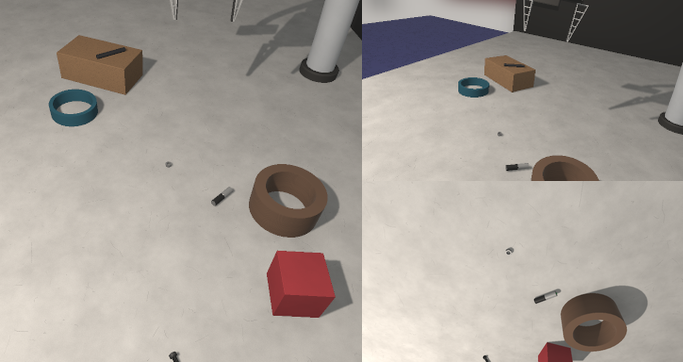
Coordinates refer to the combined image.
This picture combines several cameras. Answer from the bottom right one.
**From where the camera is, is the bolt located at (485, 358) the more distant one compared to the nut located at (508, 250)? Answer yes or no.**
Yes.

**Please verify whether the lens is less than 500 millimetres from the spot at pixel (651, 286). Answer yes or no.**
Yes.

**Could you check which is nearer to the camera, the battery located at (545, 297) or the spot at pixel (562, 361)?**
The battery located at (545, 297).

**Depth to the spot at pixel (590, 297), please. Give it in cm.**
34.2 centimetres.

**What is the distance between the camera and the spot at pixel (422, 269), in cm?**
34.2 centimetres.

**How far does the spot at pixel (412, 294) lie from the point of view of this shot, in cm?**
38.1 centimetres.

